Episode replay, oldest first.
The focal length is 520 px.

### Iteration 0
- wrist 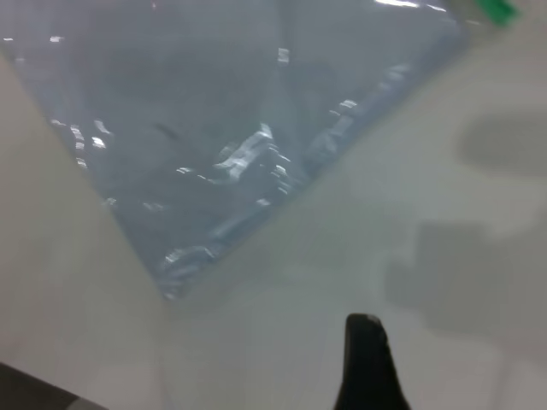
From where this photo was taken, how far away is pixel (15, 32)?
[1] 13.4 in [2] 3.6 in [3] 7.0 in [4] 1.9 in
[1]
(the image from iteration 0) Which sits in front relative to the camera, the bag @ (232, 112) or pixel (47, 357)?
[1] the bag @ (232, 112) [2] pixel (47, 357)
[1]

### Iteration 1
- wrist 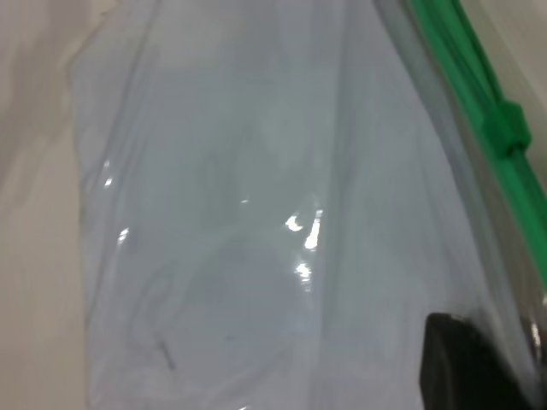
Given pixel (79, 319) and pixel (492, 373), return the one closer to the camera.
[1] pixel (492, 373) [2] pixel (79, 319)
[1]
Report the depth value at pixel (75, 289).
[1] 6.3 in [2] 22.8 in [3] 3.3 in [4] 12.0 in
[4]
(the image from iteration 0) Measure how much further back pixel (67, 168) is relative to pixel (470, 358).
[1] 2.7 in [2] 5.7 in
[1]
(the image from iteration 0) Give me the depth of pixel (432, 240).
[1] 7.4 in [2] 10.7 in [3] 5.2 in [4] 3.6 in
[2]

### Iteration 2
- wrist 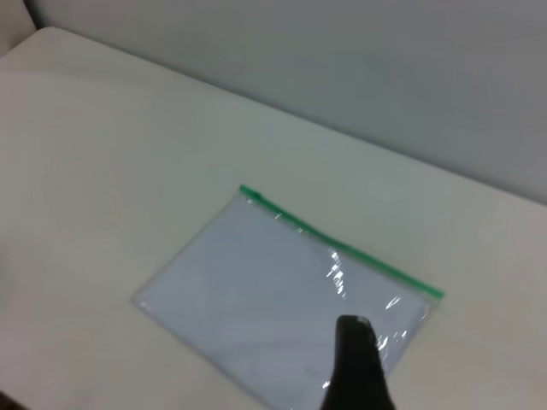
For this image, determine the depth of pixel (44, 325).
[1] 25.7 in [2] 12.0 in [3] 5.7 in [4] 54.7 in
[1]
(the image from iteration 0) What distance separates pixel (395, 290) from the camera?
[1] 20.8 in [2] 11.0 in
[2]
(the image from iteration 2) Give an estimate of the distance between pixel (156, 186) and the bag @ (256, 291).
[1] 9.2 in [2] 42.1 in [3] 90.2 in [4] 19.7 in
[1]
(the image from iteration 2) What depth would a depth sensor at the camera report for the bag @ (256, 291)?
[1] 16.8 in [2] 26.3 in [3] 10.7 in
[2]
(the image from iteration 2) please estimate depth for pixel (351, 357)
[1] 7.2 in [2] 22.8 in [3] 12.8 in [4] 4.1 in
[4]
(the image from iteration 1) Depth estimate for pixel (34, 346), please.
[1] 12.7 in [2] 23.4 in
[1]
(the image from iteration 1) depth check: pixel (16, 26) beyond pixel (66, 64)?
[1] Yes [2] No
[1]
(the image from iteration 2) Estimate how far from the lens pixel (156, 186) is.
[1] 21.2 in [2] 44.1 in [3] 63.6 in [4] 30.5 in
[4]
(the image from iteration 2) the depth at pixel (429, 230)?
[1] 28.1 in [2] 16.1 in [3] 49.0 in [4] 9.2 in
[1]
